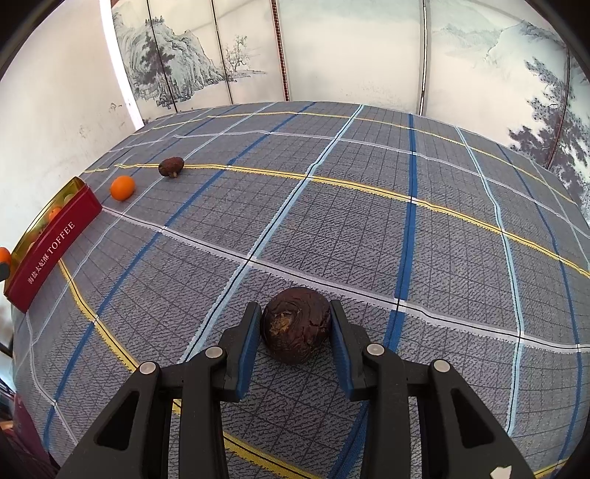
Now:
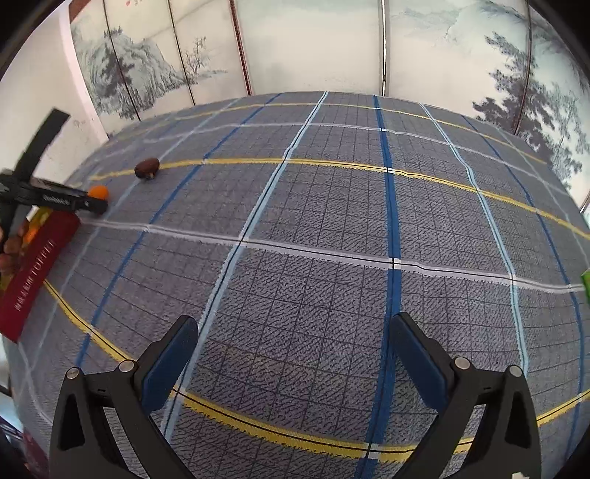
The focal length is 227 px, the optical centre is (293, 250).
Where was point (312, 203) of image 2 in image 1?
[327, 229]
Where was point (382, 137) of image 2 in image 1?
[412, 162]
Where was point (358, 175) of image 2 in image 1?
[380, 202]
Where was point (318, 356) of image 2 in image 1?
[301, 389]
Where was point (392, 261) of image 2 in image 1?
[397, 302]
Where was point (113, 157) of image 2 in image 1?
[143, 146]
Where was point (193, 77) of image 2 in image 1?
[232, 74]
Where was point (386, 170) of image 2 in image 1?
[410, 200]
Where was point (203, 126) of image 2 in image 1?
[233, 128]
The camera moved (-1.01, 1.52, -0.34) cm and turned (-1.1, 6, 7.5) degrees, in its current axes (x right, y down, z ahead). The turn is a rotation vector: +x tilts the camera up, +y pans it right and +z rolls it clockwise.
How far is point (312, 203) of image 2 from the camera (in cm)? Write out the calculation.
In image 1: (327, 229)
Lens distortion: small
With the camera's turn undone = (327, 229) rotated by (1.1, -6, -7.5) degrees = (300, 222)
Shift in y = 222 - 203 = 19 px
Pixels from centre = 222 - 250 = -28 px
Depth = (focal length * move down - pixels from centre * move ahead) / shift = (227 * 1.52 - (-28) * (-0.34)) / 19 = (345.04 - 9.52) / 19 = 335.52 / 19 = 17.7 cm
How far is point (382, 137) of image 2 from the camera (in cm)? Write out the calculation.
In image 1: (412, 162)
Lens distortion: too large to triangulate
Depth ~ 24.2 cm
